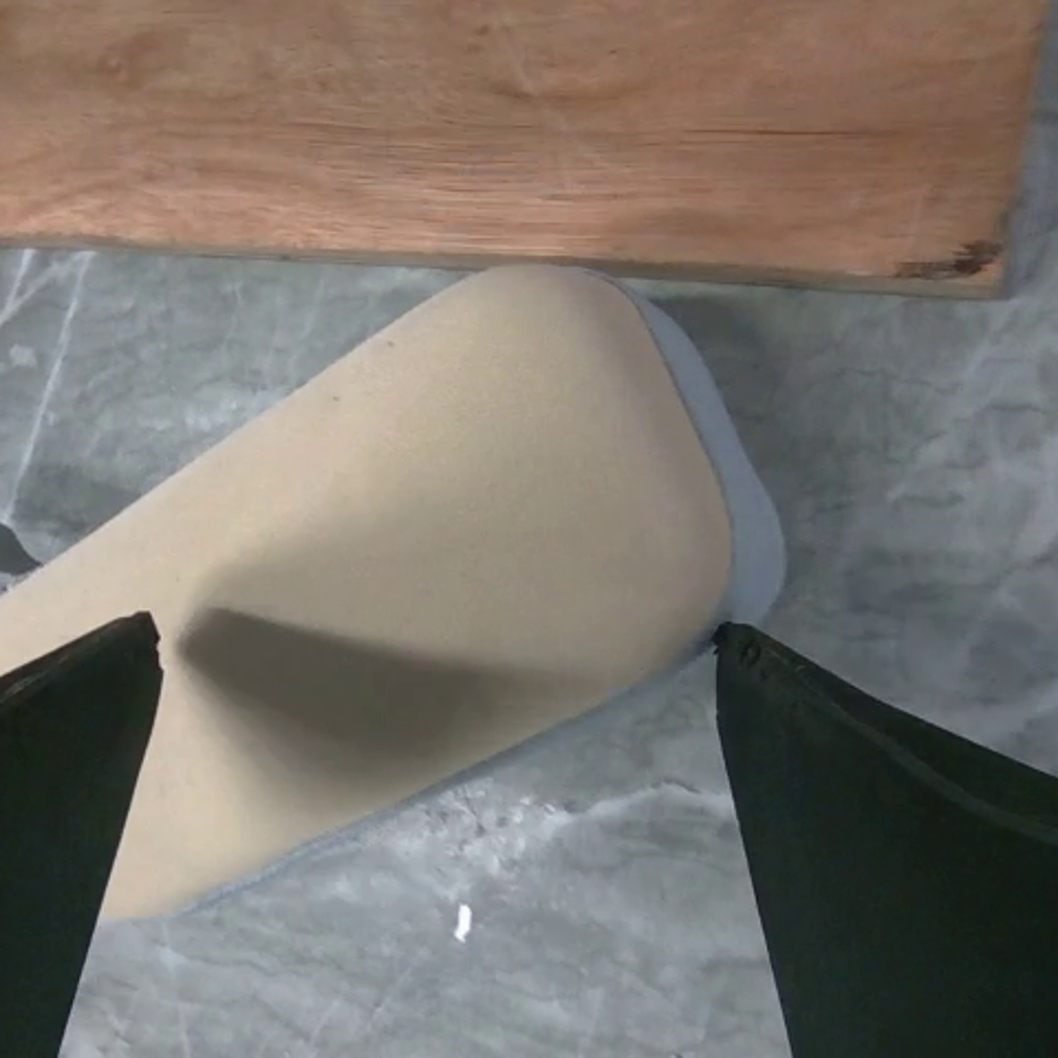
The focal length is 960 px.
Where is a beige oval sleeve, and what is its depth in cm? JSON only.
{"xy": [426, 563], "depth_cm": 14.1}
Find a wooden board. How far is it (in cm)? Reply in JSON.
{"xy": [706, 137], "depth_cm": 16.3}
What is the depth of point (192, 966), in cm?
23.4
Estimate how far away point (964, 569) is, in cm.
16.2
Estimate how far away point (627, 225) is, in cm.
17.0
